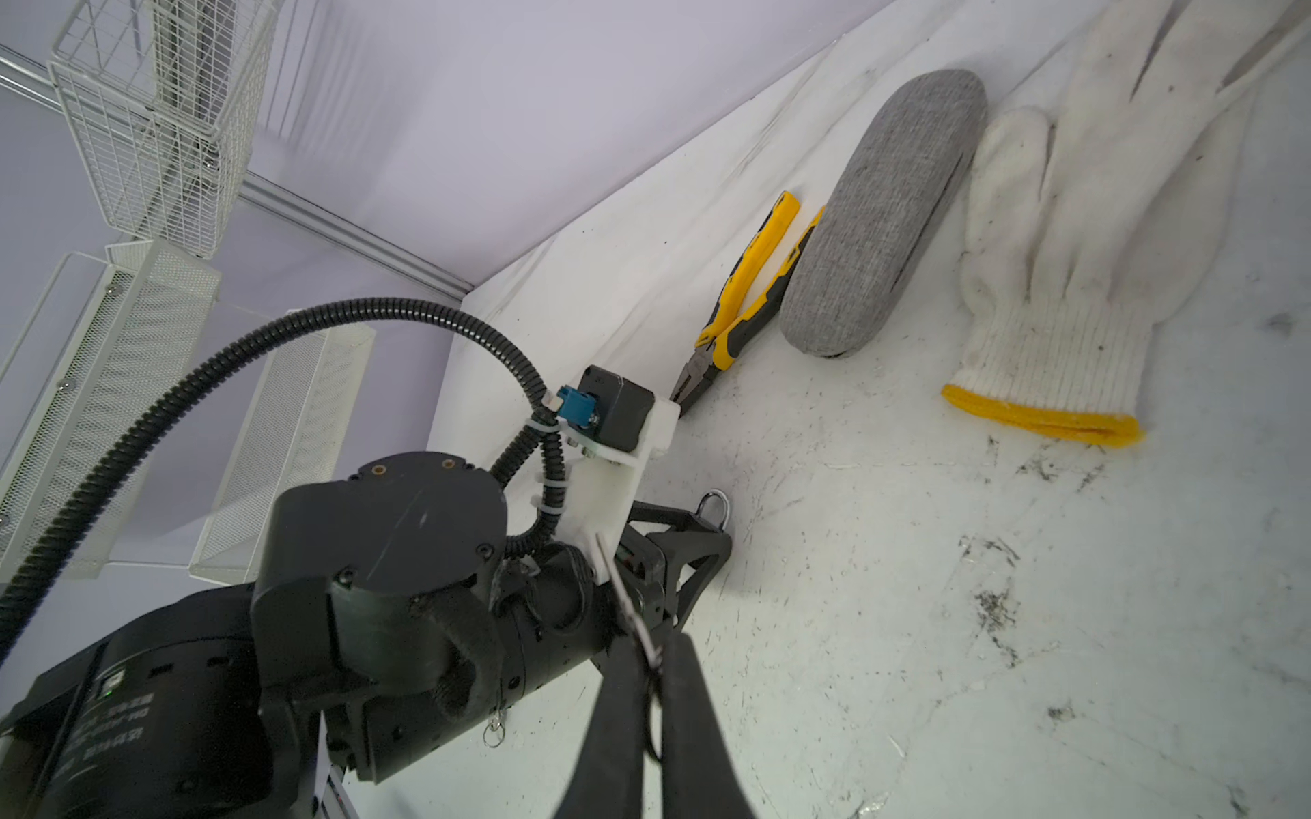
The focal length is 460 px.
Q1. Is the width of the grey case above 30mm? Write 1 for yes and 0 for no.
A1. 1

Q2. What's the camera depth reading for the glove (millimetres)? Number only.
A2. 197

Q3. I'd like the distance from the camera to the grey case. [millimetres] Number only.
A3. 247

